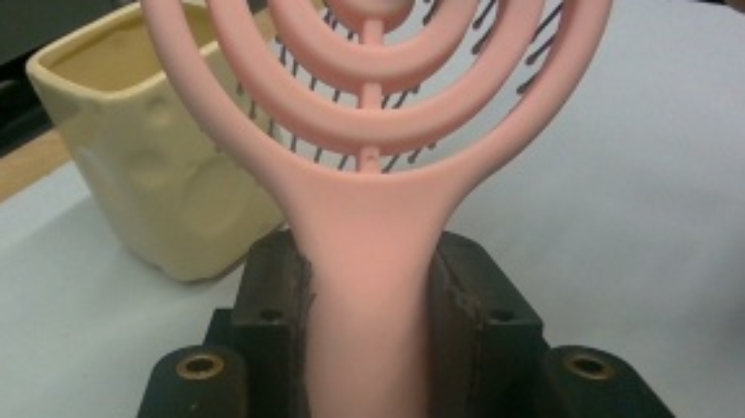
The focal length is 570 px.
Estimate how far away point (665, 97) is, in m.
0.339
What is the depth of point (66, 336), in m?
0.281
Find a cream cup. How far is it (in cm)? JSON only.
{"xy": [149, 170], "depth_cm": 23.3}
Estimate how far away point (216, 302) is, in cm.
28.0
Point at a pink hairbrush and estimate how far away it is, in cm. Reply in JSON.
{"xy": [369, 338], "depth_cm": 8.0}
